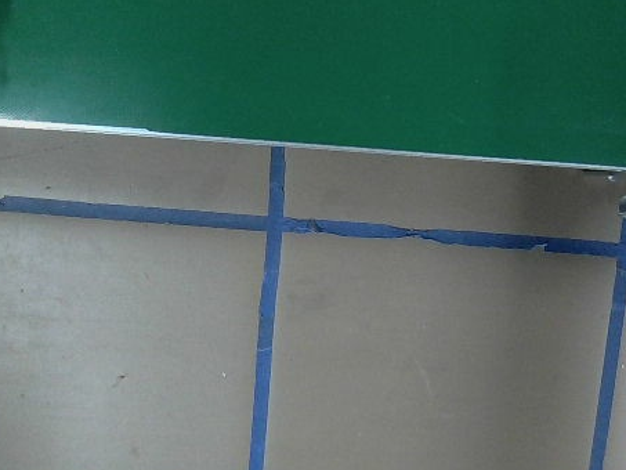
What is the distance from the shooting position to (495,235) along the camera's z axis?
16.48 inches

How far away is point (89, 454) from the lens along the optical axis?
1.398 feet

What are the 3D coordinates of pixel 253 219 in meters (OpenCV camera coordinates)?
(-0.038, -0.010, 0.414)

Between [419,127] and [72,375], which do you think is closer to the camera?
[419,127]

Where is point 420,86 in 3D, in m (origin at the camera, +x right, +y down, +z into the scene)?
(0.057, -0.079, 0.340)

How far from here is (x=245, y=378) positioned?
0.424 metres

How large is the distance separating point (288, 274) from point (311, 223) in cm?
3.7

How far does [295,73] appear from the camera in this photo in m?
0.339

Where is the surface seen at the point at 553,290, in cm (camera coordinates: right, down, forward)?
(16.1, 3.7, 42.3)

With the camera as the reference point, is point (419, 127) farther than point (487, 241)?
No

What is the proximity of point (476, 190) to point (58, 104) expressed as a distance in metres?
0.254

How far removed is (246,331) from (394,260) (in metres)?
0.108

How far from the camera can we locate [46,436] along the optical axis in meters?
0.425

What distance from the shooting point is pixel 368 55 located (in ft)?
1.111

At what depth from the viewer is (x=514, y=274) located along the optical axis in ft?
1.383

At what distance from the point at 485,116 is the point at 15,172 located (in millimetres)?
290

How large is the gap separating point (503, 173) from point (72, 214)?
0.916 ft

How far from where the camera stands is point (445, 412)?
42.9 cm

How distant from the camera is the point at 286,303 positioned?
1.378 feet

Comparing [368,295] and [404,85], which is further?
[368,295]

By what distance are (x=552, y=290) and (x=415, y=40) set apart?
194 mm
